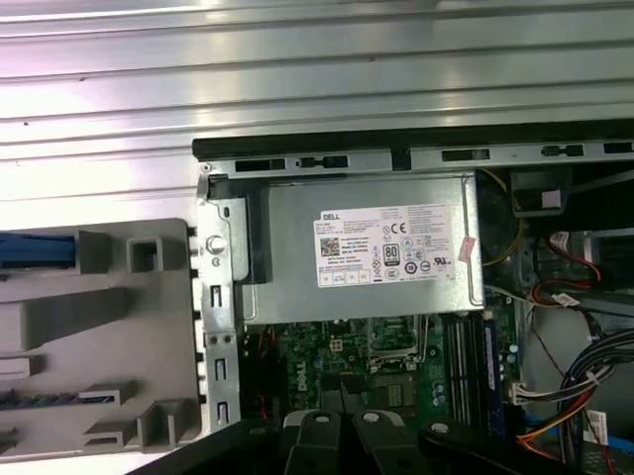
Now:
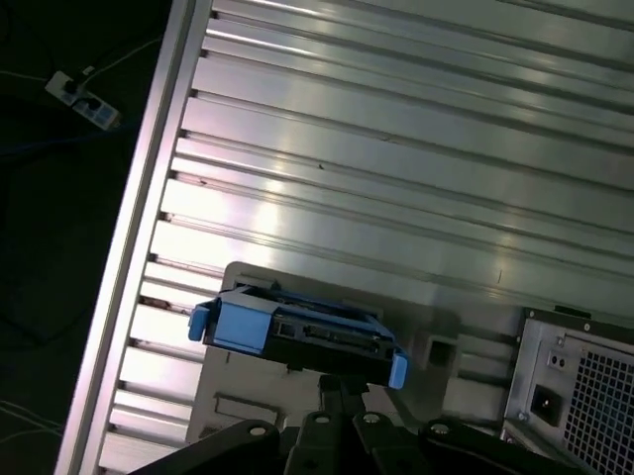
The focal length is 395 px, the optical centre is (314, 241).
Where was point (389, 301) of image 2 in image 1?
[114, 226]
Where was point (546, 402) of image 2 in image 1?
hidden
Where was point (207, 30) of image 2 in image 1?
out of view
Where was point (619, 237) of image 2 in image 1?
[317, 103]
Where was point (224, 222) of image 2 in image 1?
out of view
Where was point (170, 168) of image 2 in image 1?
out of view
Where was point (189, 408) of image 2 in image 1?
out of view
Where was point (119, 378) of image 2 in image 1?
out of view
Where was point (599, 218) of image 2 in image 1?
[294, 91]
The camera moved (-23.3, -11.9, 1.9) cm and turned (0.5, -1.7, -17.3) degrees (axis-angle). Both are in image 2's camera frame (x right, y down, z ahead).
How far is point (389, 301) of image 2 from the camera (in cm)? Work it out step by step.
Match in image 1: (114, 226)
Lens distortion: small
Without the rotation = (114, 226) rotated by (-0.5, 1.7, 17.3) degrees = (141, 173)
Shift in x = 141 - 389 = -248 px
Pixels from centre = 141 - 314 = -173 px
Depth = (focal length × move right - pixels from centre × move ahead) / shift = (395 × (-23.3) - (-173) × 1.9) / (-248) = (-9203.5 - (-328.7)) / (-248) = -8874.8 / (-248) = 35.8 cm
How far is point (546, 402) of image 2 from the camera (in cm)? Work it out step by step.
Match in image 1: hidden, so can't triangulate
Depth ≈ 31.7 cm
